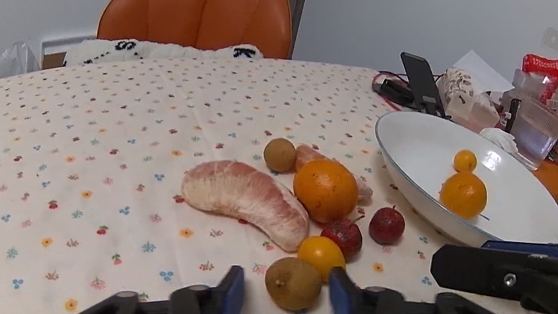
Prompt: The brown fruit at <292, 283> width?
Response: 2.7 cm wide.

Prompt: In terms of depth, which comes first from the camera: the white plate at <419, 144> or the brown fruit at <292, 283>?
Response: Going with the brown fruit.

